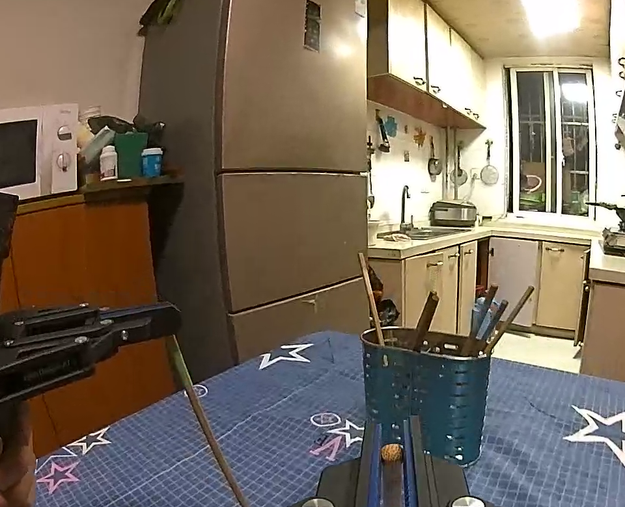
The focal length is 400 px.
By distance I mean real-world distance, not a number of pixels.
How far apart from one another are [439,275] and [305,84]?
1.322 metres

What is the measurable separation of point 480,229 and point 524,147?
0.948 meters

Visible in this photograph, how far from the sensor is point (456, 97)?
98.43 inches

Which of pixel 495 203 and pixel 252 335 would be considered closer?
pixel 252 335

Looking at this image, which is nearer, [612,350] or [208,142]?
[208,142]

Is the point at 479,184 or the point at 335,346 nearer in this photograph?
the point at 335,346

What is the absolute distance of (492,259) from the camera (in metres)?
2.810

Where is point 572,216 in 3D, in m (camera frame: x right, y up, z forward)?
(2.133, 0.393, 2.848)

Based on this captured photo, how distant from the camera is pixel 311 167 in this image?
44.70 inches

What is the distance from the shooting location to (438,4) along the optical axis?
214.1 centimetres

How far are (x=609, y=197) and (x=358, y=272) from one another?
2.542 meters

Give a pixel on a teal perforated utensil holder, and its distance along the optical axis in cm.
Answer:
(426,396), 39.2 cm

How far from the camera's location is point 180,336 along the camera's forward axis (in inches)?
47.91

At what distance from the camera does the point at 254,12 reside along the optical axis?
93.0 centimetres

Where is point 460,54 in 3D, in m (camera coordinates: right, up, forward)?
(1.000, 1.531, 2.578)

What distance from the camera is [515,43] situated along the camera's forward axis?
2.580 m

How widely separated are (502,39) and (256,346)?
9.533 feet

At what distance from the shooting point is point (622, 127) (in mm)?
1933
